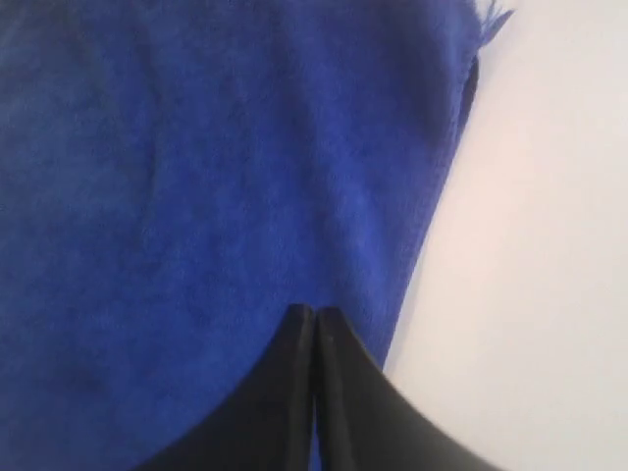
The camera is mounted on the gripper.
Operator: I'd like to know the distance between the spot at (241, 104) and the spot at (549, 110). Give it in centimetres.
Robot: Approximately 14.8cm.
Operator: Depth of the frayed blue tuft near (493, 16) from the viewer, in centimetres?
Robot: Approximately 24.0cm.
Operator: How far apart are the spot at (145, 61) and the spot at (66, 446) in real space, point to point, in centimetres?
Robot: Approximately 19.8cm.
